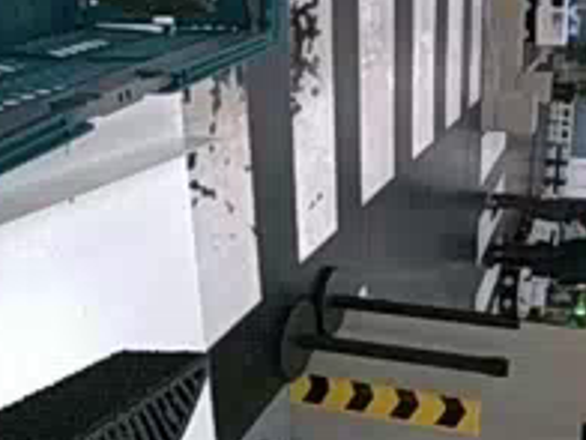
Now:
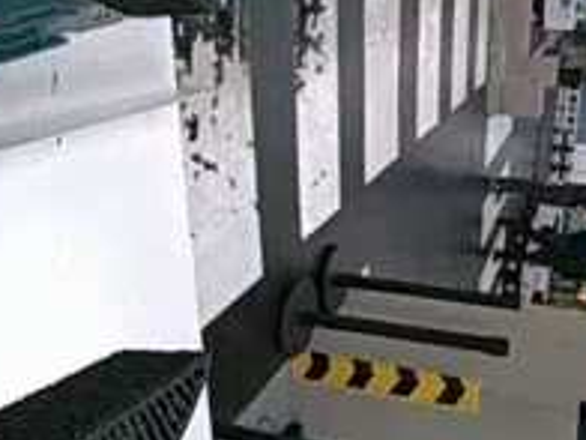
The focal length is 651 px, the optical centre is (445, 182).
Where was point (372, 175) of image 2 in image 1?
[368, 195]
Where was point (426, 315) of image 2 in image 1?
[424, 336]
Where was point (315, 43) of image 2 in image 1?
[311, 66]
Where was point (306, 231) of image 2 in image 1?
[304, 254]
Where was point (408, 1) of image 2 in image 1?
[401, 22]
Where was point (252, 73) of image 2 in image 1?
[249, 96]
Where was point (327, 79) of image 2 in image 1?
[323, 101]
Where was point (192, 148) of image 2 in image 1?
[191, 175]
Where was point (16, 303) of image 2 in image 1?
[31, 362]
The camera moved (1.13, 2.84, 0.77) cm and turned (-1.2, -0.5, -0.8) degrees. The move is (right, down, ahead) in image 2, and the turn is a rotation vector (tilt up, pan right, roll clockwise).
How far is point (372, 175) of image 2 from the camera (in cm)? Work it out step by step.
In image 1: (368, 195)
Lens distortion: small
Corrected for the turn = (368, 195) rotated by (1.2, 0.5, 0.8) degrees = (374, 180)
Shift in y = 180 - 175 = 5 px, too small to triangulate
Depth by eye ≈ 340.5 cm
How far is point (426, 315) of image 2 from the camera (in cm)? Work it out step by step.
In image 1: (424, 336)
Lens distortion: small
Corrected for the turn = (424, 336) rotated by (1.2, 0.5, 0.8) degrees = (428, 321)
Shift in y = 321 - 315 = 6 px, too small to triangulate
Depth by eye ≈ 316.3 cm
